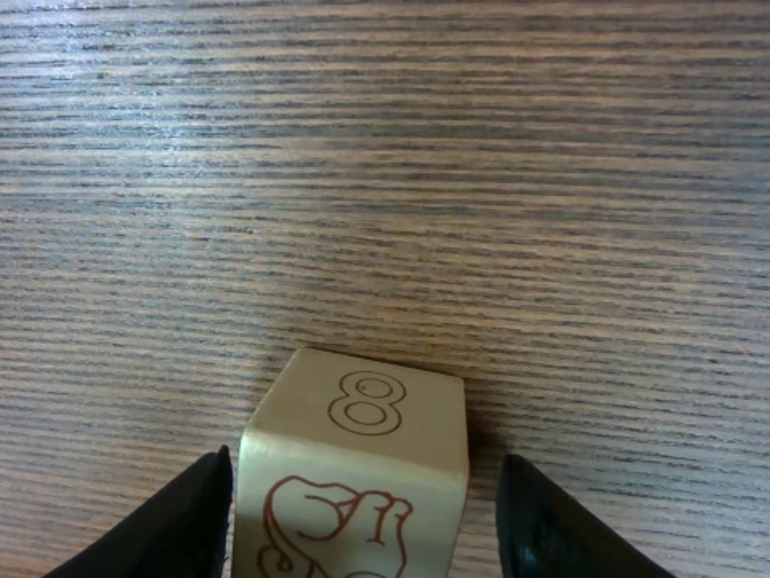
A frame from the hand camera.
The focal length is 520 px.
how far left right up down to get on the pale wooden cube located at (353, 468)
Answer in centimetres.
Left: 0.1 centimeters, up: 2.0 centimeters
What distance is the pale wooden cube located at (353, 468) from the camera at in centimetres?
7.0 centimeters
